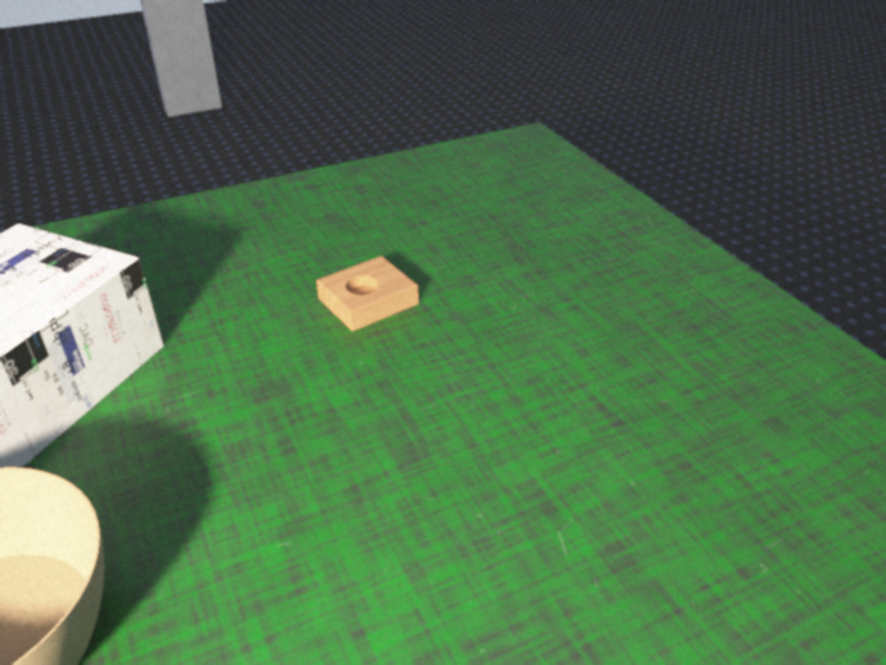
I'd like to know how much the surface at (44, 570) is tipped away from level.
0 degrees

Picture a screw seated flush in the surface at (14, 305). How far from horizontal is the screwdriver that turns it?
90 degrees

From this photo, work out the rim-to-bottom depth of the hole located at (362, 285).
0.010 m

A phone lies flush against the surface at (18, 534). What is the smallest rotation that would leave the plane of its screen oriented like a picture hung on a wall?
22 degrees

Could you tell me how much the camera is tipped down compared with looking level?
38 degrees

